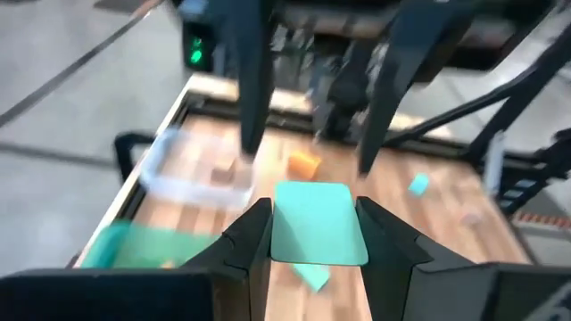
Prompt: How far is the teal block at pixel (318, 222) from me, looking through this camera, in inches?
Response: Its depth is about 3.7 in.

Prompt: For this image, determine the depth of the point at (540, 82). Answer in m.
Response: Its depth is about 0.593 m.

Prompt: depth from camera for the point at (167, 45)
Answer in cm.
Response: It's about 286.7 cm away.

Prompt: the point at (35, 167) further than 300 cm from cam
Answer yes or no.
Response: No.

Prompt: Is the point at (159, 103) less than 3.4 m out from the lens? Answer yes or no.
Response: Yes.

